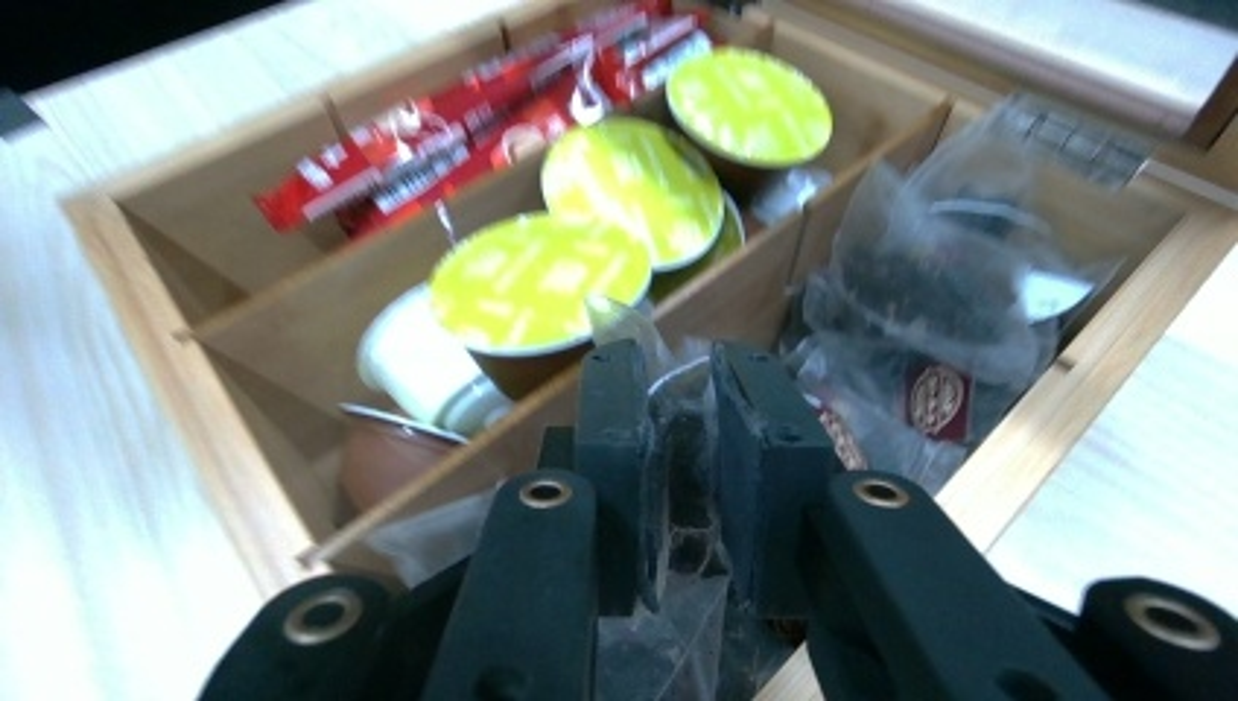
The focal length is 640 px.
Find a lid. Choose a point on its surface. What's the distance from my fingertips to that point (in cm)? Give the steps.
Where the fingertips would meet: at (668, 387), depth ≈ 11.2 cm
Lid: at (629, 176), depth ≈ 18.2 cm
Ahead = object depth - fingertip depth = 18.2 - 11.2 = 7.0 cm
Right of the fingertips ≈ -0.6 cm
Down from the fingertips ≈ -5.6 cm
Total distance = √(ahead² + right² + down²) = √(7.0² + (-0.6)² + (-5.6)²) = 9.0 cm
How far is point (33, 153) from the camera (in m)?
0.32
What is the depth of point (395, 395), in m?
0.17
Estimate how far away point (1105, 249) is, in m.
0.18
